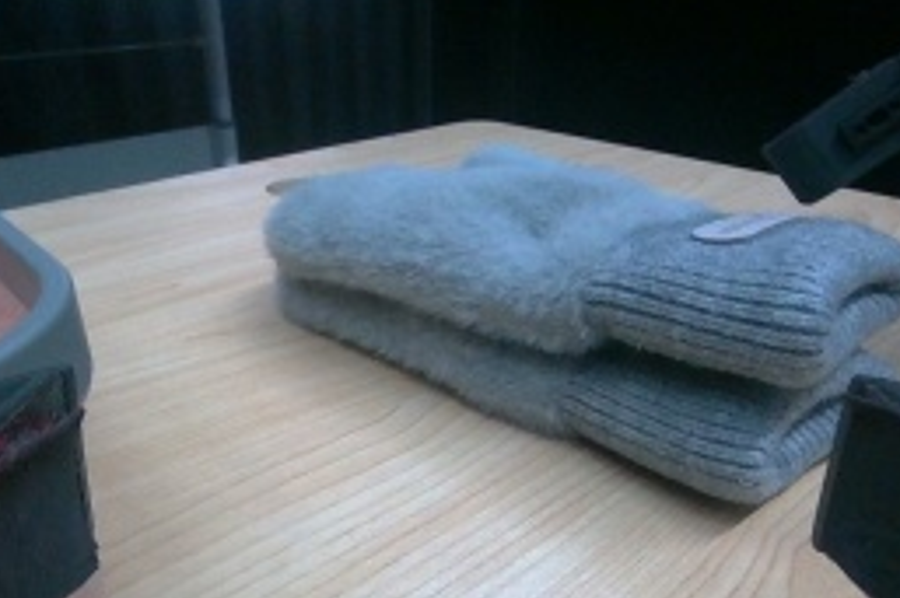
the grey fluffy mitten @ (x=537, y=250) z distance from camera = 234 mm.
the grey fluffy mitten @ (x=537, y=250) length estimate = 199 mm.
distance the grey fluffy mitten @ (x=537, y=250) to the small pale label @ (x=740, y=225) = 58 mm.
